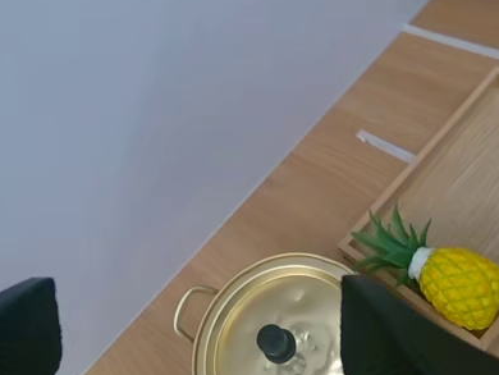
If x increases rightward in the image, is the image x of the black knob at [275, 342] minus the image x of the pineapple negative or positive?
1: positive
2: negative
2: negative
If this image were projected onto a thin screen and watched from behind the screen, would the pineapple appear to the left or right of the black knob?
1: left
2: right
1: left
